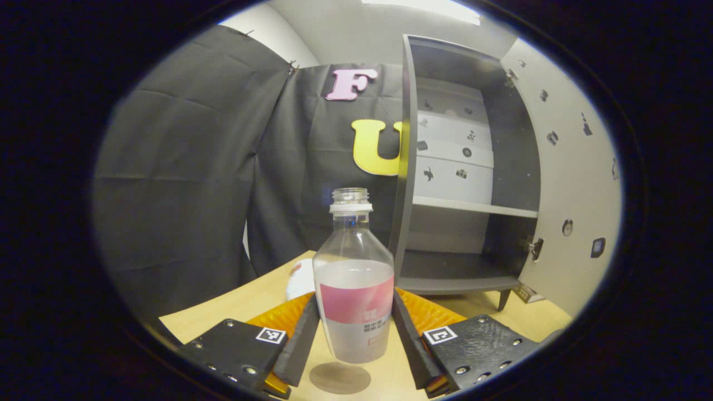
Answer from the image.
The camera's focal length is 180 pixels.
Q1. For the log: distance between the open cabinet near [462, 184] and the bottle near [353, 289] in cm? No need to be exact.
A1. 63 cm

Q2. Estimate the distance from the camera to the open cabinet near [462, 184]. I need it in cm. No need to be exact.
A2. 57 cm

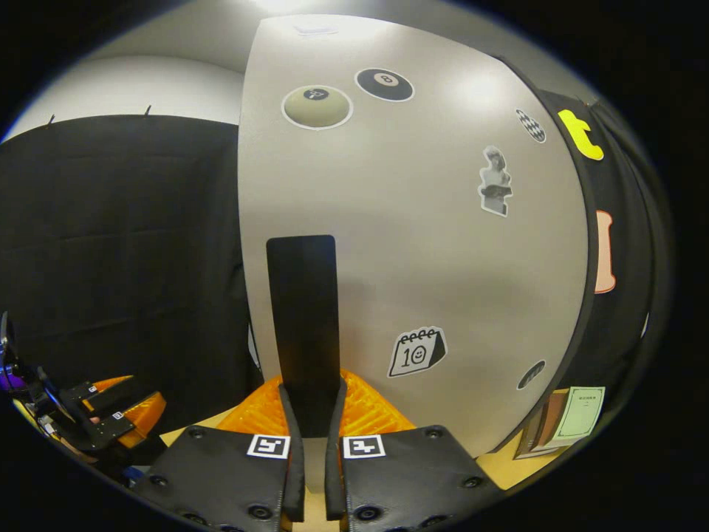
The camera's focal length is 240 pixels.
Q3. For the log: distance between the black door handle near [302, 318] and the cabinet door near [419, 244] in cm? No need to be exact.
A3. 8 cm

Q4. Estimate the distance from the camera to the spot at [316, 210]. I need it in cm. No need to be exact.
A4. 13 cm

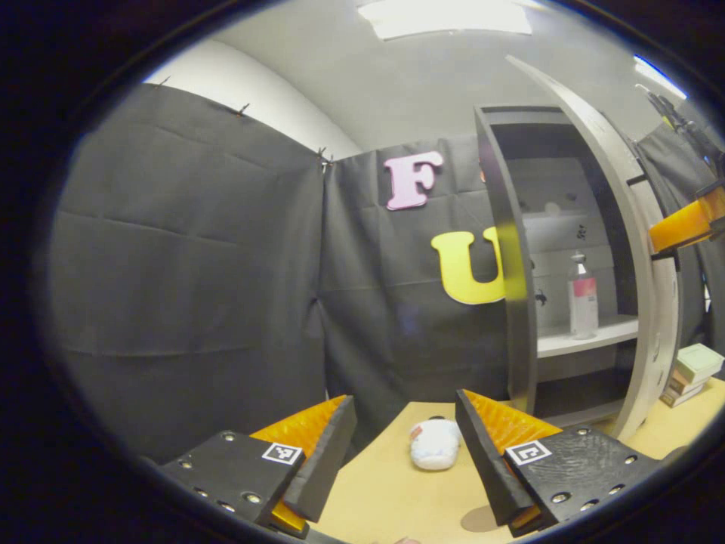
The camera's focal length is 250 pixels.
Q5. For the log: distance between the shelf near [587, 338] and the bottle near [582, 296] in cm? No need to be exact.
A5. 10 cm

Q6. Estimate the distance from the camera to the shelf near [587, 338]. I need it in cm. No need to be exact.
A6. 30 cm

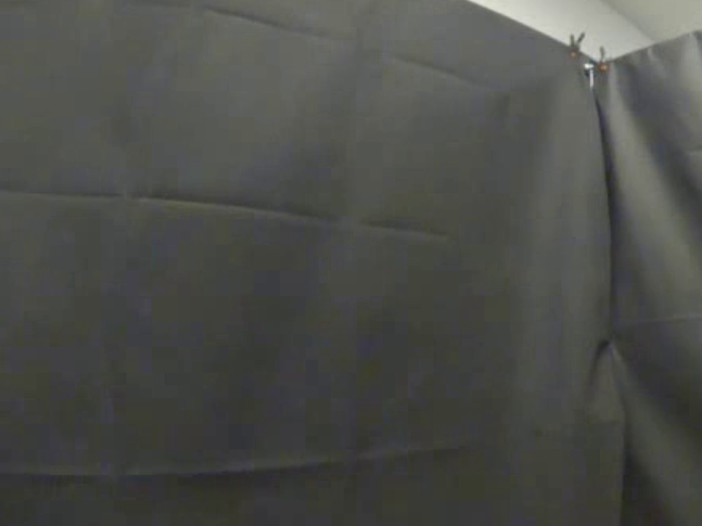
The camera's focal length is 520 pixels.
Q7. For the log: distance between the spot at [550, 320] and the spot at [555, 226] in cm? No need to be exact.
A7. 24 cm

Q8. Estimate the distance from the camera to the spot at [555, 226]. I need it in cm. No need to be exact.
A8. 101 cm

